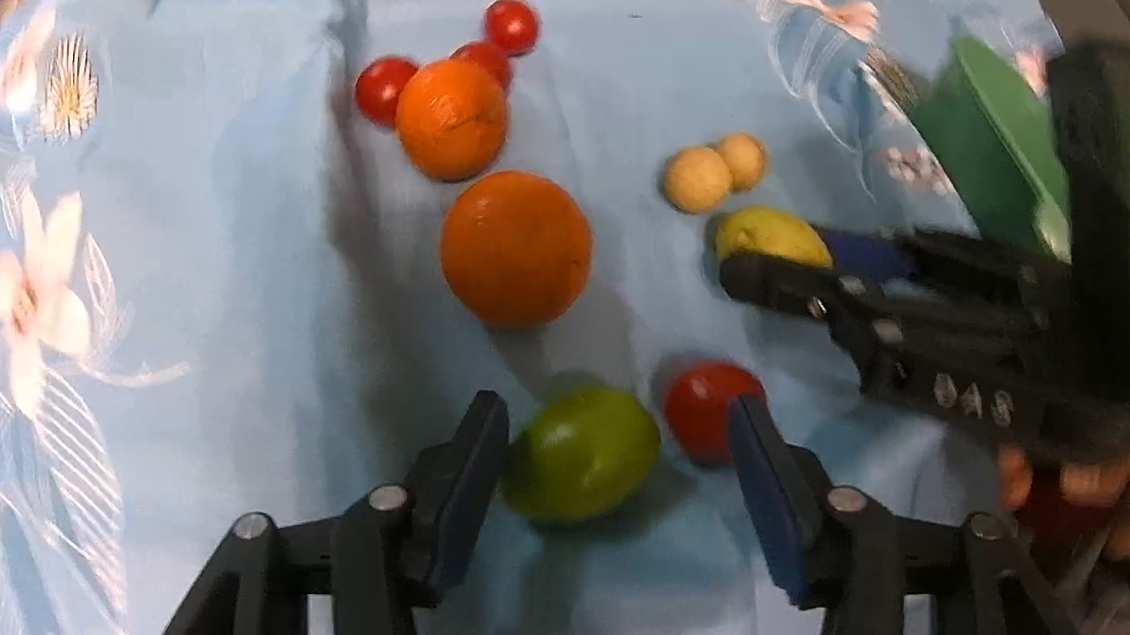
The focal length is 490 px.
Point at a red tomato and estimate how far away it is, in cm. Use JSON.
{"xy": [696, 404], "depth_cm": 13.7}
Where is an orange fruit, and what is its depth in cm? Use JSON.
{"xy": [517, 237], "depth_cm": 12.7}
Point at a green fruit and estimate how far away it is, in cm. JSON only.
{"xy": [584, 455], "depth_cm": 9.9}
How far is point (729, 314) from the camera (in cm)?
18.0
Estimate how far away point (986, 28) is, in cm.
52.4
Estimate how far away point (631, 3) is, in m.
0.249
